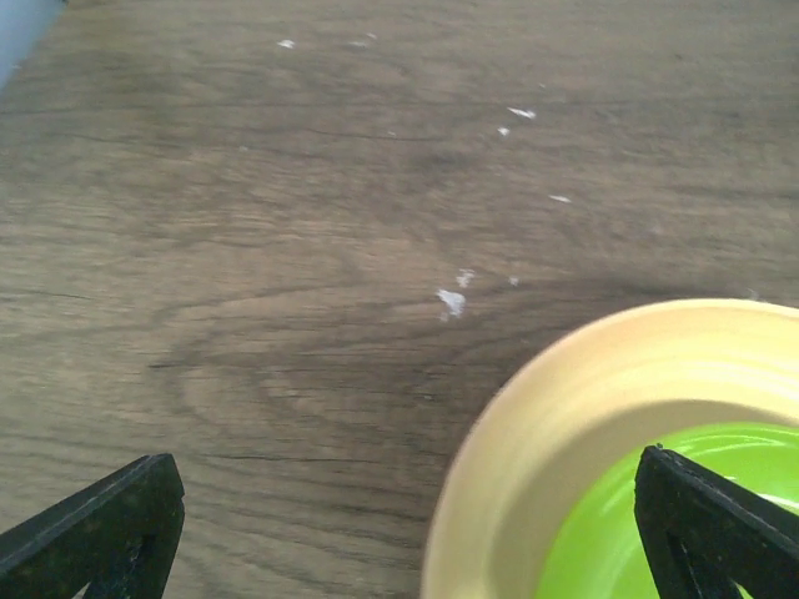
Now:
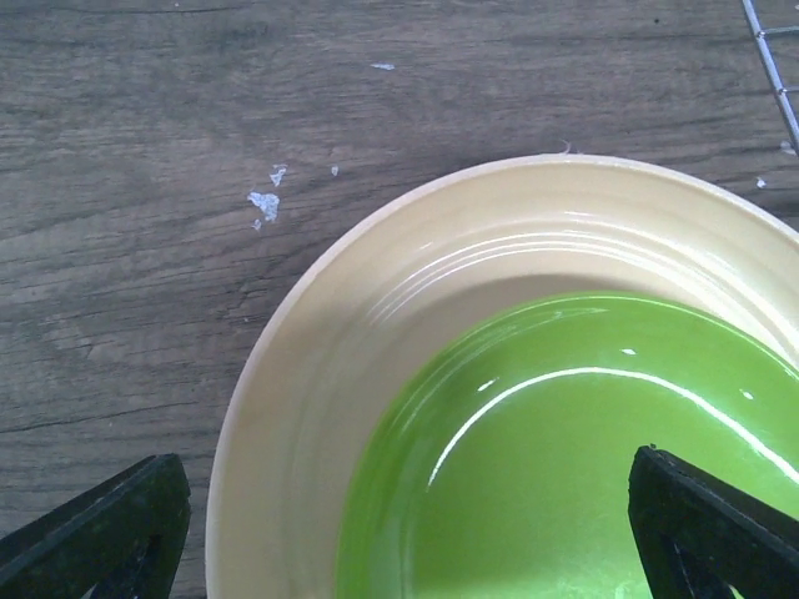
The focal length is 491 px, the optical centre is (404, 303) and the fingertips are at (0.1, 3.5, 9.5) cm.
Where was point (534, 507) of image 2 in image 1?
out of view
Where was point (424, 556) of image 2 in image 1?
out of view
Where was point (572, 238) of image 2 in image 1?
[741, 373]
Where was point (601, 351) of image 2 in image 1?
[775, 481]
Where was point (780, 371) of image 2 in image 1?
out of view
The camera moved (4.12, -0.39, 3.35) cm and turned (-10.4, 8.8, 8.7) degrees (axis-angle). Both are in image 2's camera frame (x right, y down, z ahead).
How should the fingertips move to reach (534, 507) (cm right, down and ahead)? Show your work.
In image 1: out of view, so can't triangulate
Estimated depth ≈ 15.2 cm
Right of the camera = (x - centre x) * depth / focal length = (534 - 404) * 15.2 / 491 = 4.0 cm
Down from the camera = (y - centre y) * depth / focal length = (507 - 303) * 15.2 / 491 = 6.3 cm
From the fingertips = (right, down, depth) - fingertips = (4.0, 6.3, 15.2) - (0.1, 3.5, 9.5) = (3.9, 2.8, 5.7) cm
If I closed now, would that point be between the fingertips? no
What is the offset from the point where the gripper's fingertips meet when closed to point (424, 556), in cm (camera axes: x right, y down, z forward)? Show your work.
In image 1: out of view, so can't triangulate
Estimated depth ≈ 14.8 cm
Right of the camera = (x - centre x) * depth / focal length = (424 - 404) * 14.8 / 491 = 0.6 cm
Down from the camera = (y - centre y) * depth / focal length = (556 - 303) * 14.8 / 491 = 7.6 cm
From the fingertips = (right, down, depth) - fingertips = (0.6, 7.6, 14.8) - (0.1, 3.5, 9.5) = (0.5, 4.1, 5.3) cm
If I closed now, would that point be between the fingertips? no
